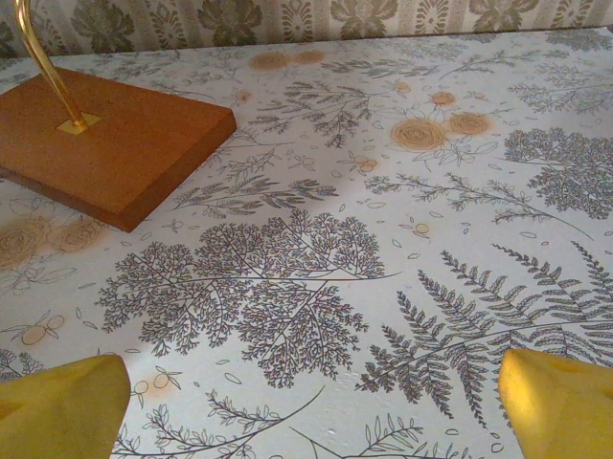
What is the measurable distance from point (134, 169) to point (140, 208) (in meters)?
0.031

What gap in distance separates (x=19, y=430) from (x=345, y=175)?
21.8 centimetres

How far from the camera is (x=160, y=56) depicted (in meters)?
0.396

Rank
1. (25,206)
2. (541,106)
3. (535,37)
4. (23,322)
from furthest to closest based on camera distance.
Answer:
(535,37)
(541,106)
(25,206)
(23,322)

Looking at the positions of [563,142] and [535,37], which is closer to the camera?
[563,142]

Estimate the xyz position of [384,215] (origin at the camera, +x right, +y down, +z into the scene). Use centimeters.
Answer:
(4.6, -0.8, 22.9)

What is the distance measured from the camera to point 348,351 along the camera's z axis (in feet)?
0.572

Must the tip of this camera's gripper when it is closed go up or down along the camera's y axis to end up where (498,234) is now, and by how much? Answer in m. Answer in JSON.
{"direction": "up", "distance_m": 0.032}

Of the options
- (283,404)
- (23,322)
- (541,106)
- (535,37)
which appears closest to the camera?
(283,404)

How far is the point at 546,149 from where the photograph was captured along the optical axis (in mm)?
260

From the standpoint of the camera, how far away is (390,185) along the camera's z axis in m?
0.245

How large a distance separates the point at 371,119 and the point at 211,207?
5.68 inches

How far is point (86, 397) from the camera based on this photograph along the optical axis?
7.8cm

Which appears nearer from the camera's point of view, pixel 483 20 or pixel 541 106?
pixel 541 106

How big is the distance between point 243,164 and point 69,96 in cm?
13.9

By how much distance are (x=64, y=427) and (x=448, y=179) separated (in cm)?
23.4

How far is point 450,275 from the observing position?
198 mm

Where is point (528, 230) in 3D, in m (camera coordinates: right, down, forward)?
(0.126, 0.001, 0.214)

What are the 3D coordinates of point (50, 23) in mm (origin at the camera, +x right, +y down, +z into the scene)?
(-284, -226, 406)

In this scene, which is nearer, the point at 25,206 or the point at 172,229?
the point at 172,229

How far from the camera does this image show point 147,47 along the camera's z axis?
1.383 ft

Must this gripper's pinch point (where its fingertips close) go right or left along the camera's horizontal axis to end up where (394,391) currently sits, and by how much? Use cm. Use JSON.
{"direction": "right", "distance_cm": 3.6}

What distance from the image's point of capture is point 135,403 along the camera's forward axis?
16.5 centimetres

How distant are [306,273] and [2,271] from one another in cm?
18.1

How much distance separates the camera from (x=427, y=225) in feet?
0.726

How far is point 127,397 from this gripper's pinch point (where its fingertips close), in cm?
4.8

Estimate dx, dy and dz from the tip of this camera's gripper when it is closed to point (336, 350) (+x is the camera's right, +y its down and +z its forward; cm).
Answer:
(1.2, 2.1, 8.2)
